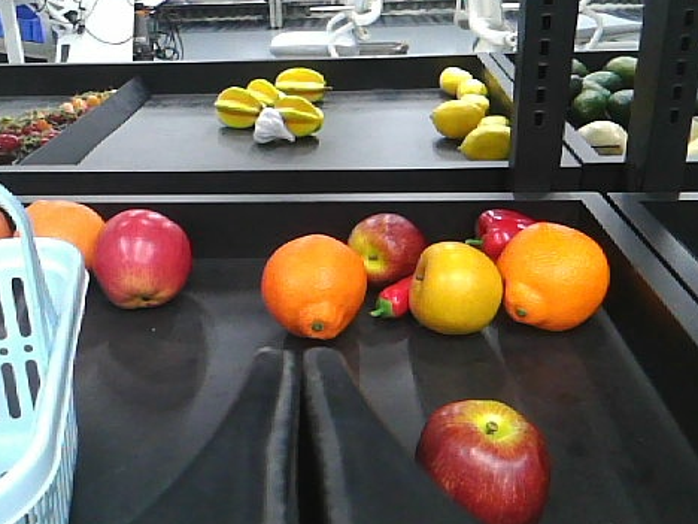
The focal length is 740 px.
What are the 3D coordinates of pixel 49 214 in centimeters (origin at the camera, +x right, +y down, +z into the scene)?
(-30.4, -4.8, 73.5)

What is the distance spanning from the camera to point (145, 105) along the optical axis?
4.941 feet

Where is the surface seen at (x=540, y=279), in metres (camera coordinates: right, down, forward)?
(0.166, 0.015, 0.652)

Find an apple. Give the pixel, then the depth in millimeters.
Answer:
[486, 463], 425 millimeters

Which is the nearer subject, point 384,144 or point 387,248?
point 387,248

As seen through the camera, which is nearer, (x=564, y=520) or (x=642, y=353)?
(x=564, y=520)

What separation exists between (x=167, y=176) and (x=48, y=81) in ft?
2.791

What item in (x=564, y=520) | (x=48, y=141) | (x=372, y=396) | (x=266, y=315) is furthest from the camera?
(x=48, y=141)

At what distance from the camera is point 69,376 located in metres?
0.371

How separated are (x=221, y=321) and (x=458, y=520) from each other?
64.9 cm

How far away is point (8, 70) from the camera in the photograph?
1.555 m

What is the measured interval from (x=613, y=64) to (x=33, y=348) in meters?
1.282

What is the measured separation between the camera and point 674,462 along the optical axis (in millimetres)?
537

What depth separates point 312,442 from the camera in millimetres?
95

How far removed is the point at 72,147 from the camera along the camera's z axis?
45.80 inches

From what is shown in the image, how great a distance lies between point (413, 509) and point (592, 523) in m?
0.456

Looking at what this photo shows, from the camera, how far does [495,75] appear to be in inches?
52.43

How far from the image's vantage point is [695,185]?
2.897 feet
